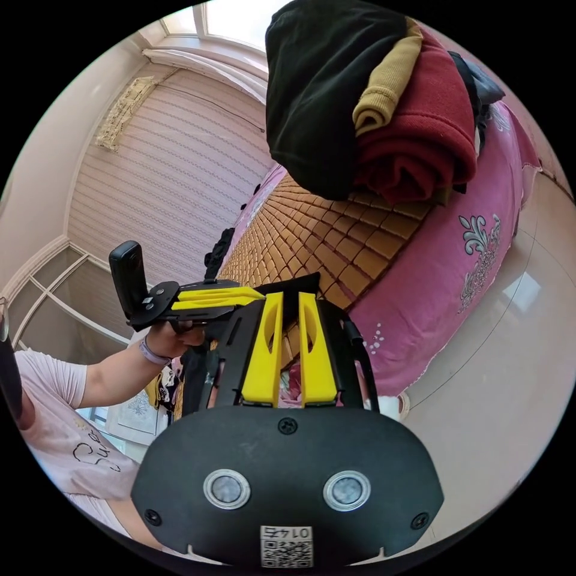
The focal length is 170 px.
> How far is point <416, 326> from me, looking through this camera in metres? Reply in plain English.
Estimated at 0.143 meters.
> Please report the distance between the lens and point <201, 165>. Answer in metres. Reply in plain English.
Its depth is about 1.507 meters.
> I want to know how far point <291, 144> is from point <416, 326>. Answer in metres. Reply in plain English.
Somewhere around 0.221 meters.
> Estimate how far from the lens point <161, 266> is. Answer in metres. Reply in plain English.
Maybe 2.046 meters.
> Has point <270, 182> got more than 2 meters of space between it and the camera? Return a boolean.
False
